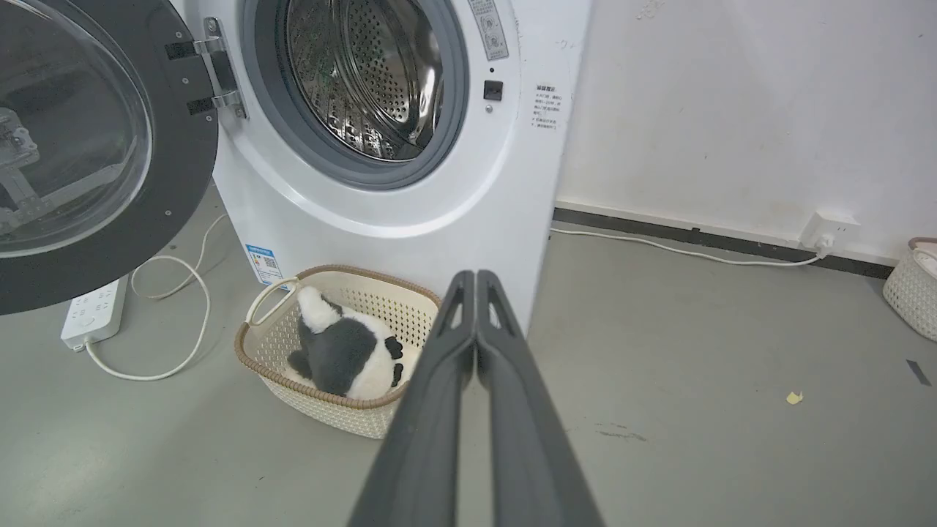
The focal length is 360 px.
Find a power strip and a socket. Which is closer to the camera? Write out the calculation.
Power strip: at (96, 309), depth ≈ 75.2 cm
Socket: at (831, 224), depth ≈ 84.8 cm
Comparison: 75.2 < 84.8
Closer to the camera: power strip
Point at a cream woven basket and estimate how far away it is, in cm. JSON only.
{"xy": [378, 295], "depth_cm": 67.6}
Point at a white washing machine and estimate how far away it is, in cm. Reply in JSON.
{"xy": [389, 103], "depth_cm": 86.0}
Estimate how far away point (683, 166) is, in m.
0.908
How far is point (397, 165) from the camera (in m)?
0.565
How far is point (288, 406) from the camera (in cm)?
61.6
